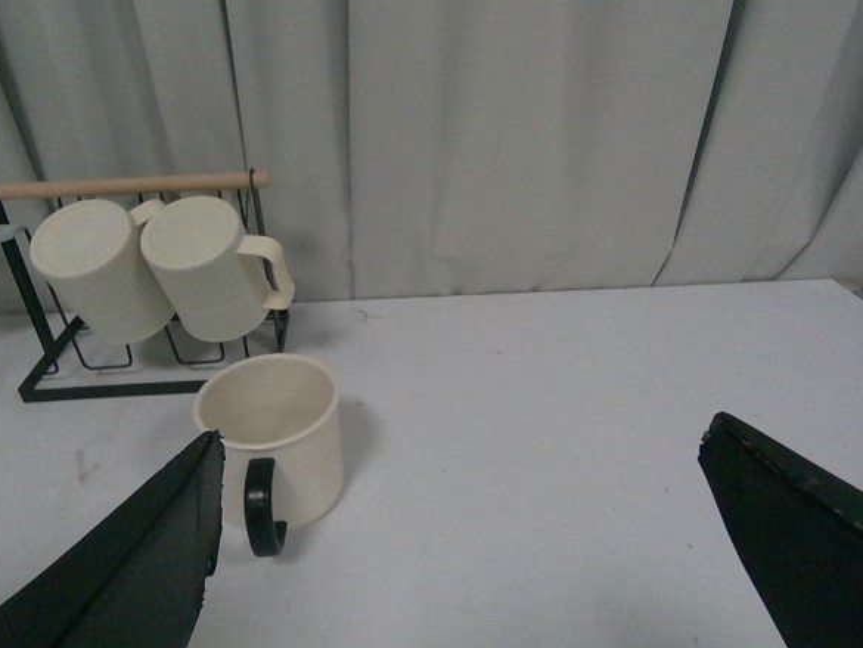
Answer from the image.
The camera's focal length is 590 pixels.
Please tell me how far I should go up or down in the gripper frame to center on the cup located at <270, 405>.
8.5 in down

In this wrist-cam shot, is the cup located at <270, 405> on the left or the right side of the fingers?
left

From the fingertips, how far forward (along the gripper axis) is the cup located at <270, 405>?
10.4 in

